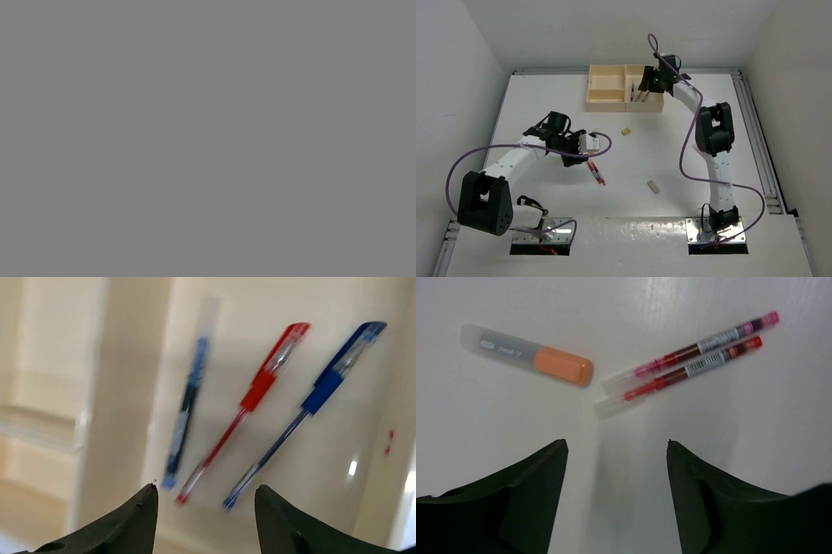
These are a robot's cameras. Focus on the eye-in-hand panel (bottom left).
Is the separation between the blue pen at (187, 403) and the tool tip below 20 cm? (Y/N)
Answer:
Y.
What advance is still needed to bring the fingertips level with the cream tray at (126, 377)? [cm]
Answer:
8.5 cm.
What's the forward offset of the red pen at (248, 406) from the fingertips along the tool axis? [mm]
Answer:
70 mm.
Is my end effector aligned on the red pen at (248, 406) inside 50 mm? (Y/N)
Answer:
Y.
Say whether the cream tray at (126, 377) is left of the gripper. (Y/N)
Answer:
Y.
